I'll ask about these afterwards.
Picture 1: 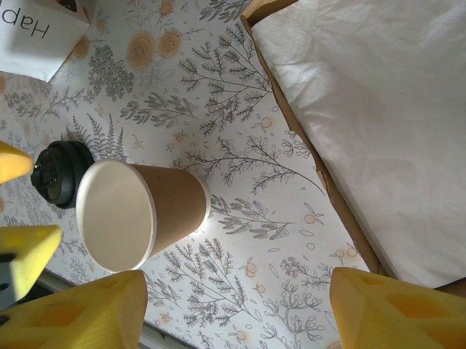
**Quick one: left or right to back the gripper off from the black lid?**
right

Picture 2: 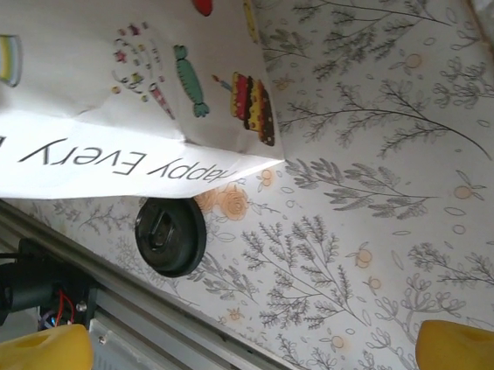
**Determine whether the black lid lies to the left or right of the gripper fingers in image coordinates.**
left

